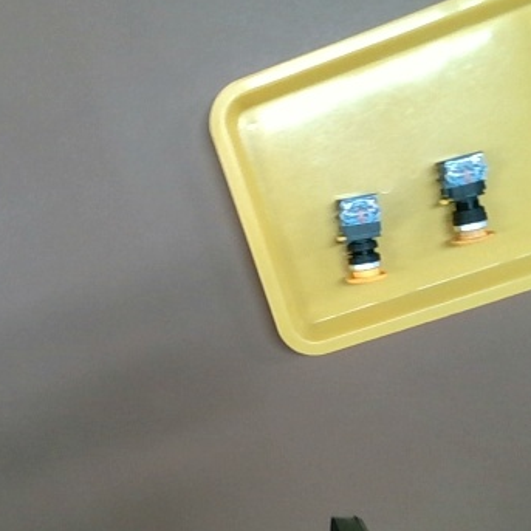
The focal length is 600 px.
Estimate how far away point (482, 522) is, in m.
0.633
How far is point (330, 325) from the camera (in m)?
0.588
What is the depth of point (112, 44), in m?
0.546
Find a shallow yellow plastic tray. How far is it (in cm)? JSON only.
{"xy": [497, 70], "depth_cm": 53.0}
